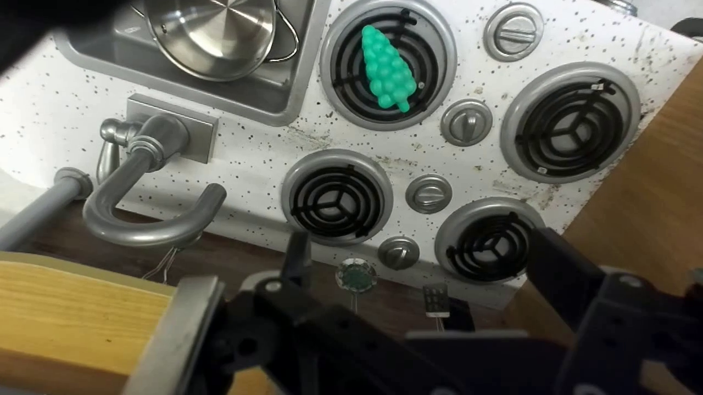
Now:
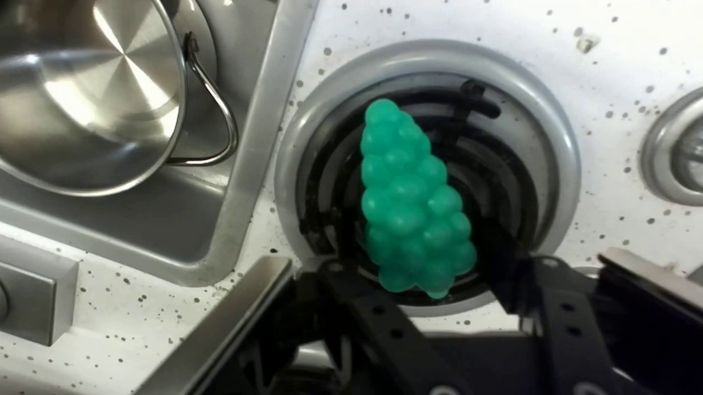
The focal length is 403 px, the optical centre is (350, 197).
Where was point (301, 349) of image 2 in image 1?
[334, 155]
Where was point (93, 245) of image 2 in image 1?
[227, 106]
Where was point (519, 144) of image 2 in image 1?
[427, 37]
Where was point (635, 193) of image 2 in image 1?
[484, 58]
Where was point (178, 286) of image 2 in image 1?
[270, 127]
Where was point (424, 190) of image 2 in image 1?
[389, 59]
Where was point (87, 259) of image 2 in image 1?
[223, 116]
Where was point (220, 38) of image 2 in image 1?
out of view
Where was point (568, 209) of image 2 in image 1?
[451, 66]
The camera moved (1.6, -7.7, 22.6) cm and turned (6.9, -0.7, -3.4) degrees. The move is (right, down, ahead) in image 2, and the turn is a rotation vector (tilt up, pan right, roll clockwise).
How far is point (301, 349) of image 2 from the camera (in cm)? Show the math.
In image 1: (334, 155)
Lens distortion: small
Corrected for the turn = (334, 155) rotated by (-6.9, 0.7, 3.4) degrees = (340, 203)
Parallax in y = 203 - 349 = -146 px
Pixels from centre = 203 - 197 = 6 px
Depth = (focal length * move down - pixels from centre * move ahead) / parallax = (403 * (-7.7) - 6 * 22.6) / (-146) = (-3103.1 - 135.6) / (-146) = -3238.7 / (-146) = 22.2 cm
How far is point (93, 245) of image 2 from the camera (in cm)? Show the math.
In image 1: (227, 106)
Lens distortion: small
Corrected for the turn = (227, 106) rotated by (-6.9, 0.7, 3.4) degrees = (239, 149)
Parallax in x = 239 - 93 = 146 px
Pixels from centre = 239 - 350 = -111 px
Depth = (focal length * move right - pixels from centre * move ahead) / parallax = (403 * 1.6 - (-111) * 22.6) / 146 = (644.8 - (-2508.6)) / 146 = 3153.4 / 146 = 21.6 cm
